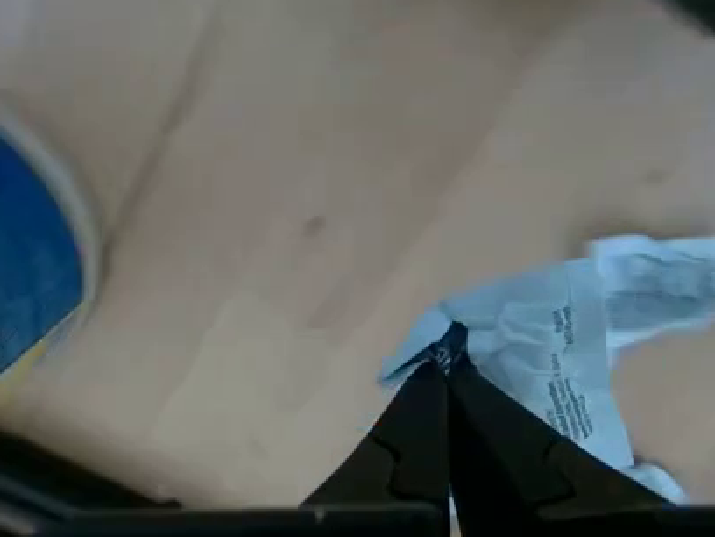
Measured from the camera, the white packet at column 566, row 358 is 4.1 inches away.
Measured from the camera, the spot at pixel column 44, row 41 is 7.1 inches away.
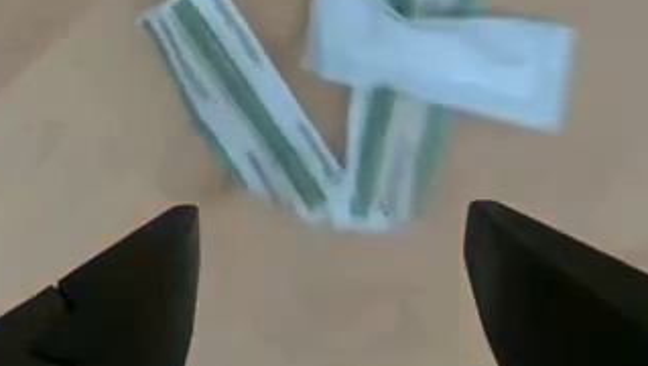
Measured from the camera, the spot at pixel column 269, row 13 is 7.9 inches away.
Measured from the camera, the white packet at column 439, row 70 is 8.1 inches away.
